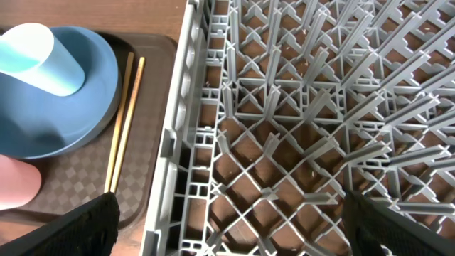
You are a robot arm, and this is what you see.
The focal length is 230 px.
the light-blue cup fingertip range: 0.308m.
